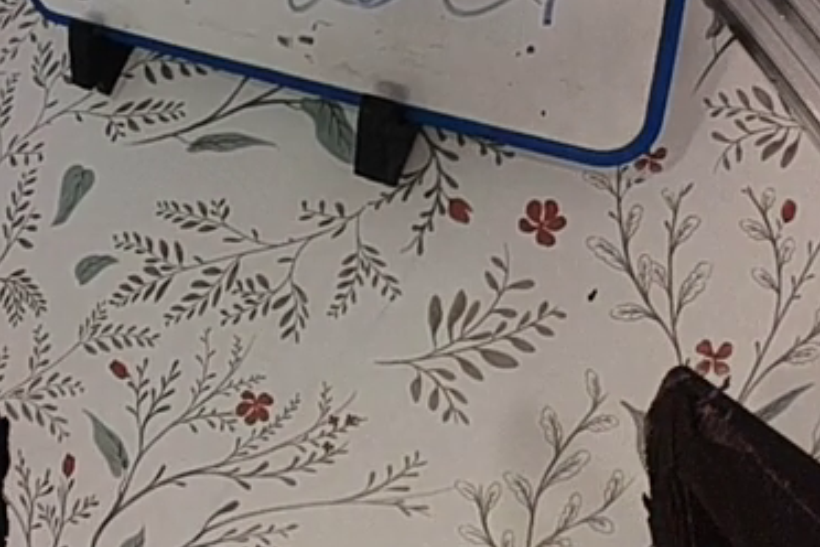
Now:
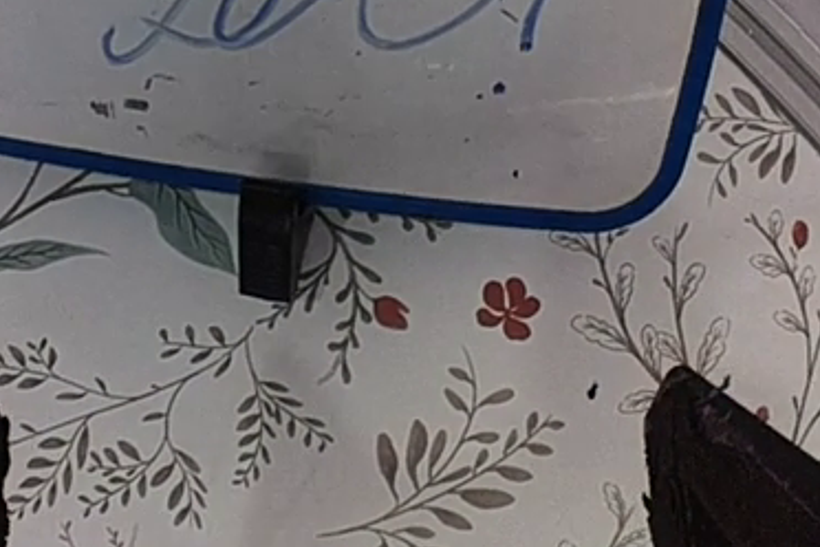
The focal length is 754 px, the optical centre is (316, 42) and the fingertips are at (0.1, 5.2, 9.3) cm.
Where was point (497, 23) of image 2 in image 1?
[528, 4]
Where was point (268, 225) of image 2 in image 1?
[375, 127]
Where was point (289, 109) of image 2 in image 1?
[399, 51]
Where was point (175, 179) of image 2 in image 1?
[326, 94]
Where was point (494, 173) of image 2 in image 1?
[529, 110]
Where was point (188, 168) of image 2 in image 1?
[334, 87]
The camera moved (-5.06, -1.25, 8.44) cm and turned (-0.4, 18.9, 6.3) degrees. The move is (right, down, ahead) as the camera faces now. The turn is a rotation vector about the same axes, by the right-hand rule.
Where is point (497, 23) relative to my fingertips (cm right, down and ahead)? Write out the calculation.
Same point in image 1: (528, 4)
Lens distortion: small
Without the rotation = (528, 4) rotated by (0.4, -18.9, -6.3) degrees = (269, -9)
Parallax in x = 269 - 497 = -228 px
Pixels from centre = 269 - 316 = -47 px
Depth = (focal length · move right - pixels from centre · move ahead) / parallax = (754 · (-5.06) - (-47) · 8.44) / (-228) = (-3815.24 - (-396.68)) / (-228) = -3418.56 / (-228) = 15.0 cm
Right of the camera = (x - centre x) · depth / focal length = (497 - 316) · 15.0 / 754 = 3.6 cm
Down from the camera = (y - centre y) · depth / focal length = (23 - 42) · 15.0 / 754 = -0.4 cm
Offset = (right, down, depth) - fingertips = (3.6, -0.4, 15.0) - (0.1, 5.2, 9.3) = (3.5, -5.6, 5.7) cm
Between the fingers? no
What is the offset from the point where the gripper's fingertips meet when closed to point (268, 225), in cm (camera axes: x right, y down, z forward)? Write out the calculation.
Same point in image 1: (375, 127)
Lens distortion: small
Without the rotation = (375, 127) rotated by (0.4, -18.9, -6.3) degrees = (132, 131)
Parallax in x = 132 - 268 = -136 px
Pixels from centre = 132 - 316 = -184 px
Depth = (focal length · move right - pixels from centre · move ahead) / parallax = (754 · (-5.06) - (-184) · 8.44) / (-136) = (-3815.24 - (-1552.96)) / (-136) = -2262.28 / (-136) = 16.6 cm
Right of the camera = (x - centre x) · depth / focal length = (268 - 316) · 16.6 / 754 = -1.1 cm
Down from the camera = (y - centre y) · depth / focal length = (225 - 42) · 16.6 / 754 = 4.0 cm
Offset = (right, down, depth) - fingertips = (-1.1, 4.0, 16.6) - (0.1, 5.2, 9.3) = (-1.2, -1.2, 7.3) cm
Between the fingers? no
